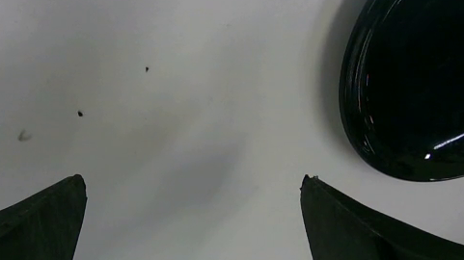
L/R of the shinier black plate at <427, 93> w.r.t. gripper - right
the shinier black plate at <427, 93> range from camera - 20.2 cm
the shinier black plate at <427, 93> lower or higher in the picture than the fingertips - higher
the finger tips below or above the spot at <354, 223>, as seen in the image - above
